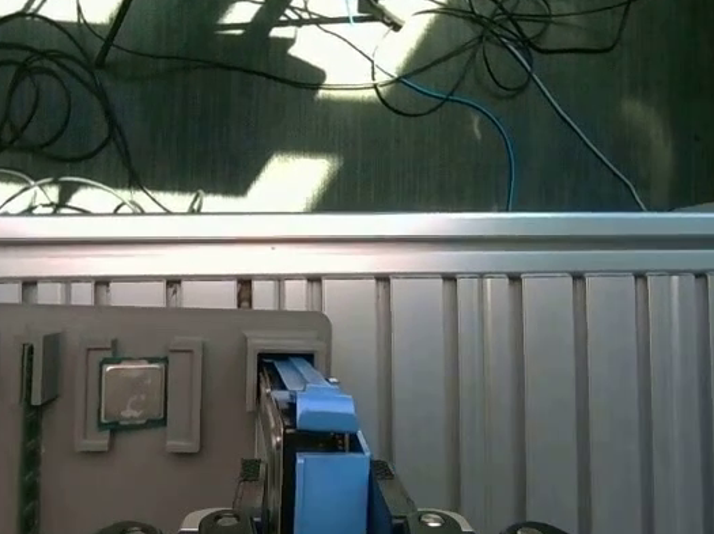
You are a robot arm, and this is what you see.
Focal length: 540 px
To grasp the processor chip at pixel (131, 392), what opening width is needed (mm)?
34

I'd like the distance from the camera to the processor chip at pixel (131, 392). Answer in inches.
11.2

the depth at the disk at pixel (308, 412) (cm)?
15.7

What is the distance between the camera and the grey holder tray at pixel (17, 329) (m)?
0.289

